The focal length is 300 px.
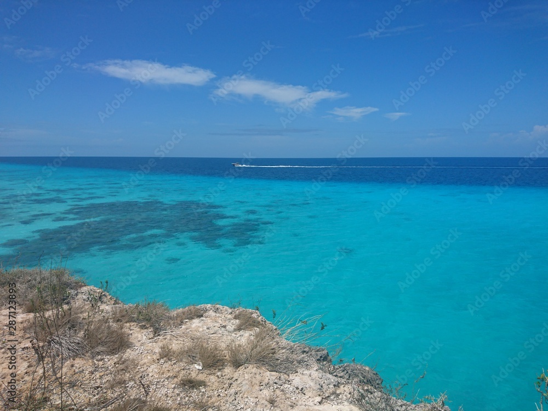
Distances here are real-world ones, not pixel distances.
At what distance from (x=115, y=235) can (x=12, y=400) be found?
1402cm

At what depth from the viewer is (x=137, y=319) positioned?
509 centimetres

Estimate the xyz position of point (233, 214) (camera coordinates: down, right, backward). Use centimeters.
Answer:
(67, -303, -2222)

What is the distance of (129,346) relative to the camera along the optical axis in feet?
14.3

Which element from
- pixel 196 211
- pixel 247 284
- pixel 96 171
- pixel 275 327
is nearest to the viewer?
pixel 275 327

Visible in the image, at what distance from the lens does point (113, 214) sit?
2094 centimetres

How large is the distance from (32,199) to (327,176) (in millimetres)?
49024

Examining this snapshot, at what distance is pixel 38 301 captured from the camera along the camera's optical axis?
17.4ft

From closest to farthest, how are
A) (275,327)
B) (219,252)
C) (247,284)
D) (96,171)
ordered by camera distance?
(275,327), (247,284), (219,252), (96,171)

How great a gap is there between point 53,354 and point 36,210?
23.0 m

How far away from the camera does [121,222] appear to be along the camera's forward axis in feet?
61.7

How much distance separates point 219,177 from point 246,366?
2223 inches

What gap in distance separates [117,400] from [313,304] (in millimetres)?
7068

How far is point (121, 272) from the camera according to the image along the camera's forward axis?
37.2 ft

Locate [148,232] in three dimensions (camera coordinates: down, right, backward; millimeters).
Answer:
(1498, -6917, -16562)

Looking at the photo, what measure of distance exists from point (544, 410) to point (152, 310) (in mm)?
7524

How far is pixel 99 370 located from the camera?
12.4 ft

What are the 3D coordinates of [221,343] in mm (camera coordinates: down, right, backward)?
(2131, -814, -4617)

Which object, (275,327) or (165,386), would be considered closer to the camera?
(165,386)

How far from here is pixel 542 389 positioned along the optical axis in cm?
623

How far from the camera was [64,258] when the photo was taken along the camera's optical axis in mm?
12070

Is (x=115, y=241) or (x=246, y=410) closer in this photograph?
(x=246, y=410)

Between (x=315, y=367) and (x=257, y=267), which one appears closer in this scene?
(x=315, y=367)
